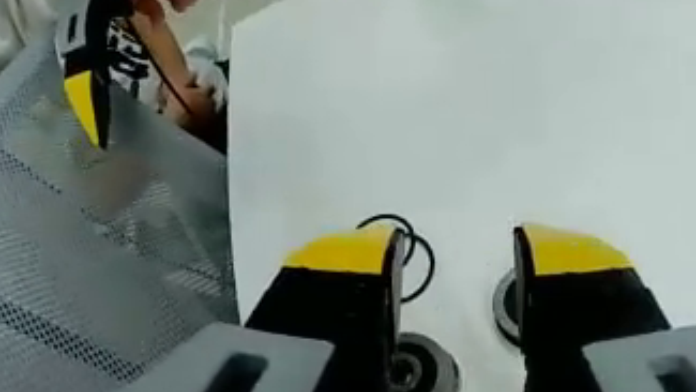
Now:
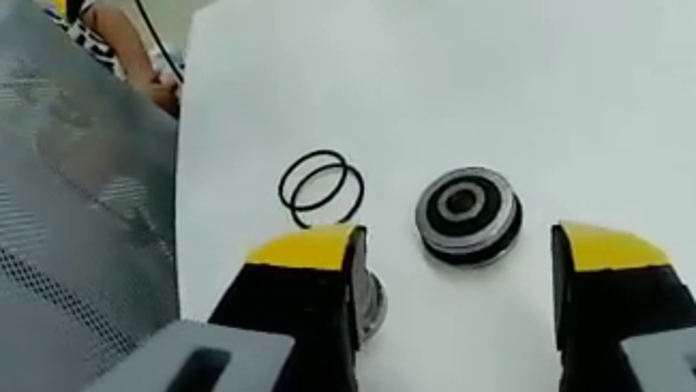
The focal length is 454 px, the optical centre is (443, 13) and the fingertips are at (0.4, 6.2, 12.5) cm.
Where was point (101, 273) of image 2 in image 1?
[159, 328]
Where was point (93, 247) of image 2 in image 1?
[150, 308]
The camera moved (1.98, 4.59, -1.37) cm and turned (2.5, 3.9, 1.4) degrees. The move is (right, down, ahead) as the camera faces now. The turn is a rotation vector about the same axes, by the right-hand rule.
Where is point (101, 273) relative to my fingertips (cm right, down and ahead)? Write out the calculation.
Match in image 1: (159, 328)
Lens distortion: too large to triangulate
Depth ≈ 16.8 cm
Right of the camera ≈ -19.2 cm
Down from the camera ≈ 14.6 cm
Offset = (right, down, depth) - fingertips = (-19.2, 14.6, 16.8) - (0.4, 6.2, 12.5) = (-19.6, 8.4, 4.3) cm
Between the fingers? no
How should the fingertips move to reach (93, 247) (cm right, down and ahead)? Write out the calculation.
Match in image 1: (150, 308)
Lens distortion: too large to triangulate
Depth ≈ 17.7 cm
Right of the camera ≈ -20.3 cm
Down from the camera ≈ 13.5 cm
Offset = (right, down, depth) - fingertips = (-20.3, 13.5, 17.7) - (0.4, 6.2, 12.5) = (-20.7, 7.3, 5.2) cm
Between the fingers? no
